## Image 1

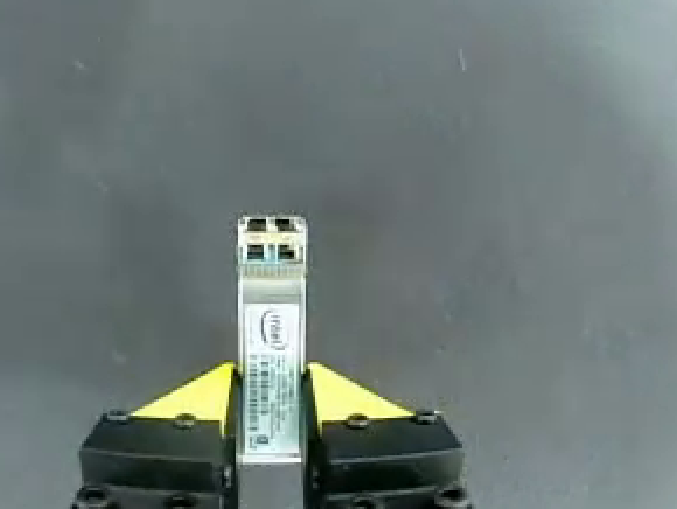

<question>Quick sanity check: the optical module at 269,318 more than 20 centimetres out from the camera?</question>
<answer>No</answer>
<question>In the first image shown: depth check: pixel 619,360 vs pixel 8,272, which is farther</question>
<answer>Pixel 619,360</answer>
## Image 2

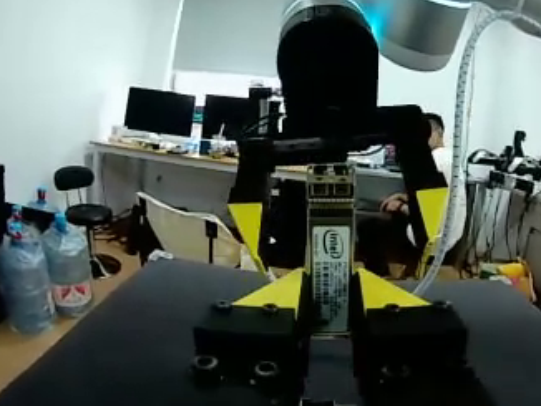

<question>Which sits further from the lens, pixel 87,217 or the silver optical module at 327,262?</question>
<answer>Pixel 87,217</answer>
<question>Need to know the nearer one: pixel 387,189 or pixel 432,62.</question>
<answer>Pixel 432,62</answer>
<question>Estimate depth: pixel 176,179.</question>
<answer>318.1 centimetres</answer>
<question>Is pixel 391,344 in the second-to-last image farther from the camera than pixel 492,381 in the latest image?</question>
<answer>No</answer>
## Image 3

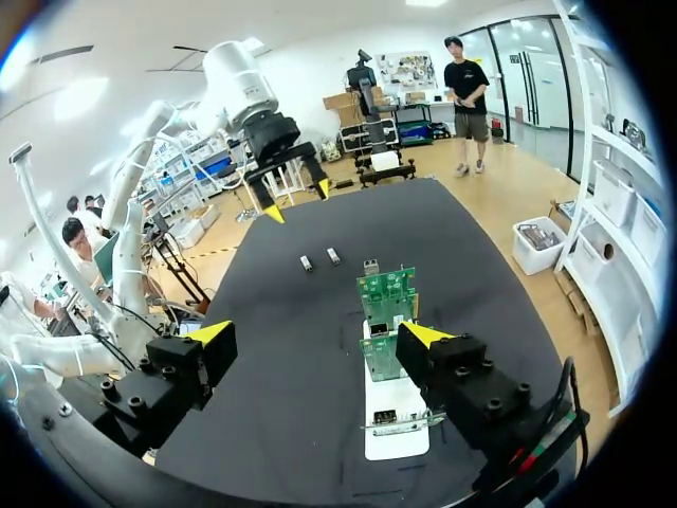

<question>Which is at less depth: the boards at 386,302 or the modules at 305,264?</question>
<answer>The boards</answer>
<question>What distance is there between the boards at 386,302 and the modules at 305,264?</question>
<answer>28.2 centimetres</answer>
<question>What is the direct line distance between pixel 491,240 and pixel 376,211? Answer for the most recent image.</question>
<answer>32.9 centimetres</answer>
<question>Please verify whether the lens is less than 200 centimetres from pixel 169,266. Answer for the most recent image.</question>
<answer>Yes</answer>
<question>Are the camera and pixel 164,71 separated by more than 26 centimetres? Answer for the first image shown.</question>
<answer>No</answer>
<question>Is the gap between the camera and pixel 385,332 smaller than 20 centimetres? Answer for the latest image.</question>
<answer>Yes</answer>
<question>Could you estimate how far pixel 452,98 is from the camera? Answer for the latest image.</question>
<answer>300.1 centimetres</answer>
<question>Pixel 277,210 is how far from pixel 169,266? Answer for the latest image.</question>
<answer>162.2 centimetres</answer>
